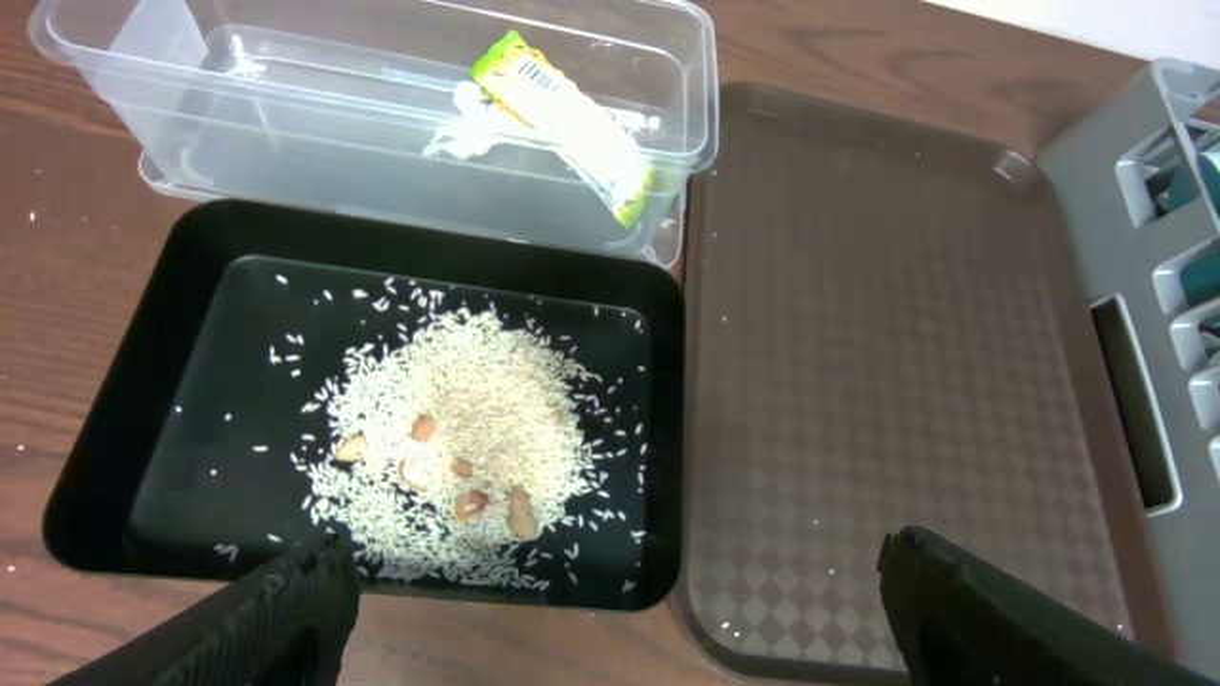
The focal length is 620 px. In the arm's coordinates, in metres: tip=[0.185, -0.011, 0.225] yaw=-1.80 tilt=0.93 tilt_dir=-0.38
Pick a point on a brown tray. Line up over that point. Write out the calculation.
Brown tray: at (900, 389)
Spot straight below the gripper: (513, 618)
Error right in the picture: about 0.237 m
Error up in the picture: about 0.138 m
Picture right, in the arm's axes = (cos(yaw), sin(yaw)) = (cos(-1.80), sin(-1.80)) = (-0.227, -0.974)
Picture up, in the arm's axes = (-sin(yaw), cos(yaw)) = (0.974, -0.227)
Move = error right * picture right + error up * picture up = 0.237 * (-0.227, -0.974) + 0.138 * (0.974, -0.227) = (0.081, -0.262) m
Target = tip + move = (0.185, -0.011) + (0.081, -0.262) = (0.266, -0.273) m
Length of the move = sqrt(0.081^2 + (-0.262)^2) = 0.274 m
Lined up before the move (within 0.02 m)? 0.274 >= 0.02, so no
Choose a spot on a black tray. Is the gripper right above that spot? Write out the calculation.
Black tray: at (166, 488)
Spot straight below the gripper: (513, 618)
Error right in the picture: about -0.171 m
Error up in the picture: about 0.054 m
Picture right, in the arm's axes = (cos(yaw), sin(yaw)) = (cos(-1.80), sin(-1.80)) = (-0.227, -0.974)
Picture up, in the arm's axes = (-sin(yaw), cos(yaw)) = (0.974, -0.227)
Move = error right * picture right + error up * picture up = -0.171 * (-0.227, -0.974) + 0.054 * (0.974, -0.227) = (0.091, 0.154) m
Target = tip + move = (0.185, -0.011) + (0.091, 0.154) = (0.276, 0.143) m
Length of the move = sqrt(0.091^2 + 0.154^2) = 0.179 m
Lined up (within 0.02 m)? 0.179 >= 0.02, so no
